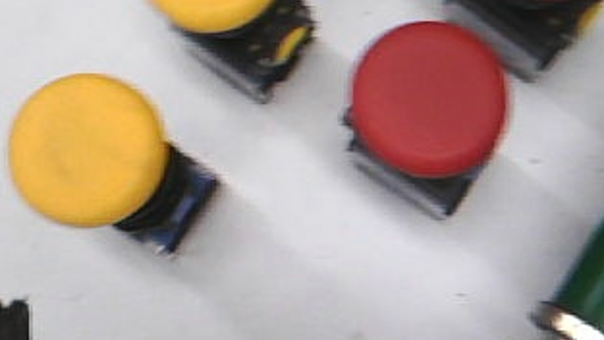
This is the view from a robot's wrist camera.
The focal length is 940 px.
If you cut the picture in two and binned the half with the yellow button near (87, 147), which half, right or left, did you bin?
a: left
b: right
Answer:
a
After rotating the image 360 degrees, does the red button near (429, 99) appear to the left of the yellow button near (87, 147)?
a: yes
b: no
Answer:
b
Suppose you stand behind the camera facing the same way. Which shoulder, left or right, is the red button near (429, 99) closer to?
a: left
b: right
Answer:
b
